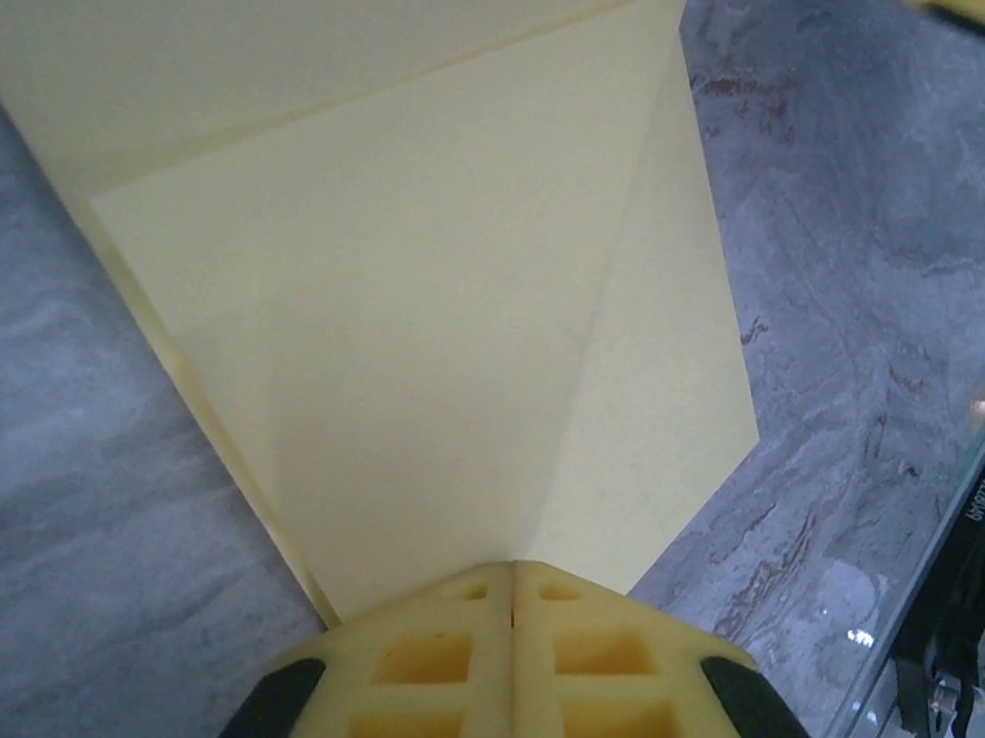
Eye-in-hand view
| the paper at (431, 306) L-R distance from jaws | 0.4 inches left |
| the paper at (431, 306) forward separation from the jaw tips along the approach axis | 0.3 inches |
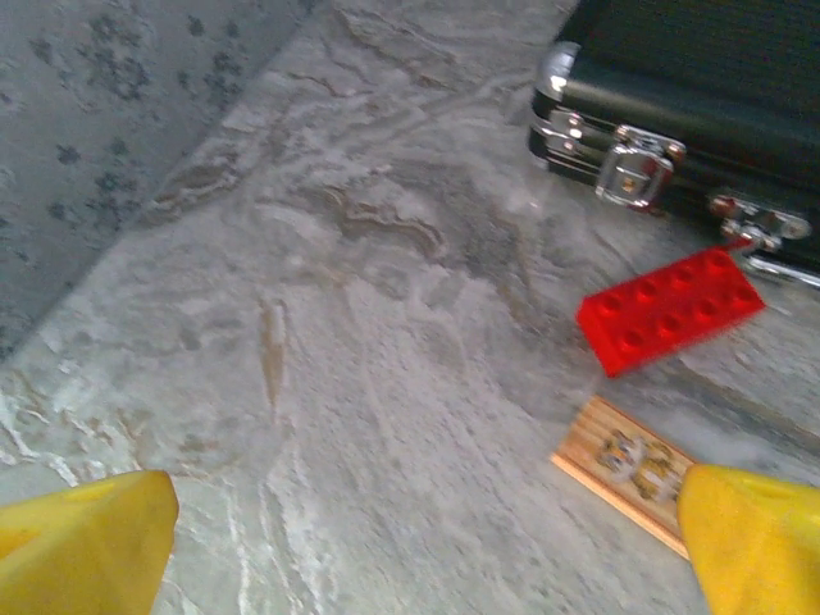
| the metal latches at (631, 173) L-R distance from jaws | 3.3 inches right |
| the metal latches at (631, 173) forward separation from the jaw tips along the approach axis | 5.6 inches |
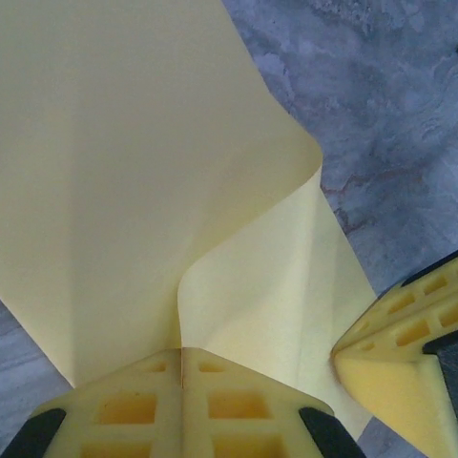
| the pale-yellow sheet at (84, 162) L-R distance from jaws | 0.9 inches left |
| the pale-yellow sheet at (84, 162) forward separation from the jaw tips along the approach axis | 0.8 inches |
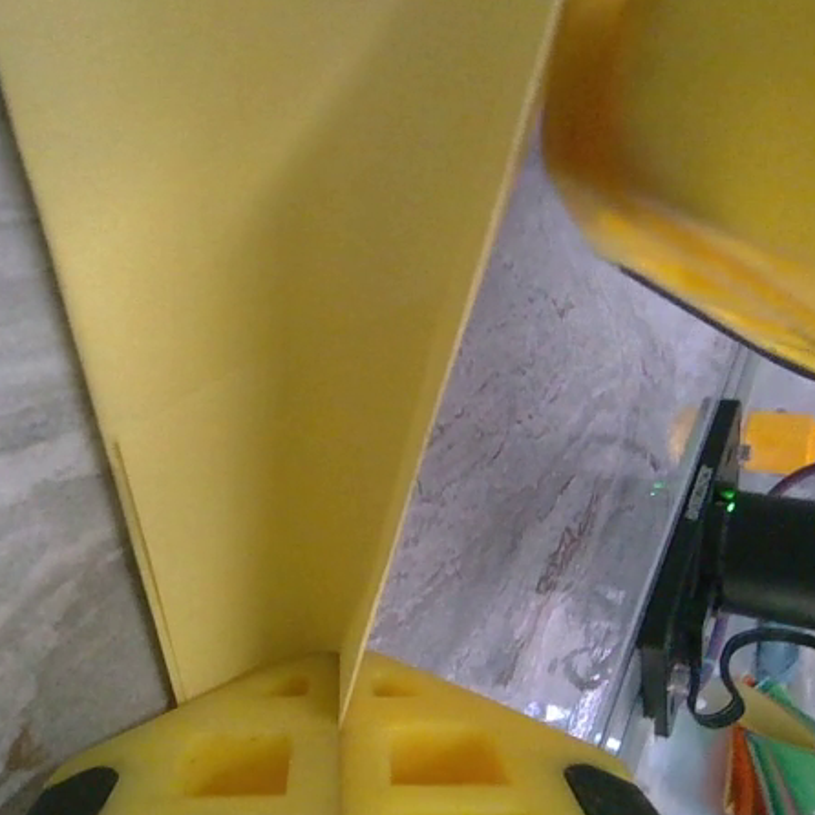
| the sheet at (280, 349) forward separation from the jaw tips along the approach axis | 0.3 inches |
